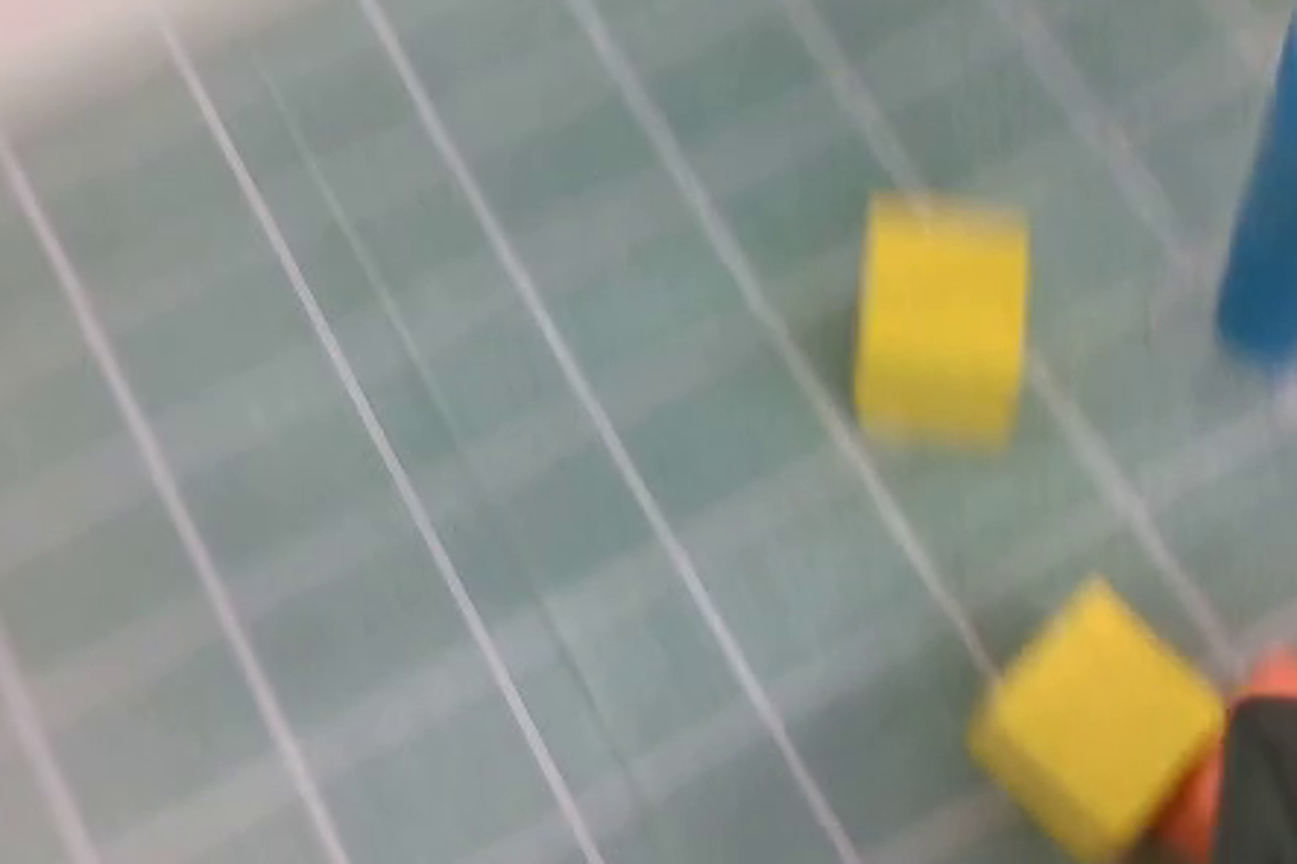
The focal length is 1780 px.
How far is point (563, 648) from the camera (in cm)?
44.9
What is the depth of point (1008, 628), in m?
0.45
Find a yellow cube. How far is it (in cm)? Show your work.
Location: (1096, 721)
Edge pixels: (1021, 801), (1170, 652)
Apparent span = sqrt((1170 - 1021)^2 + (801 - 652)^2) = 211 px
True span: about 4.9 cm
Depth = focal length * true span / apparent span = 1780 * 4.9 / 211 = 41.3 cm
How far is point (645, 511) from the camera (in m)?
0.47
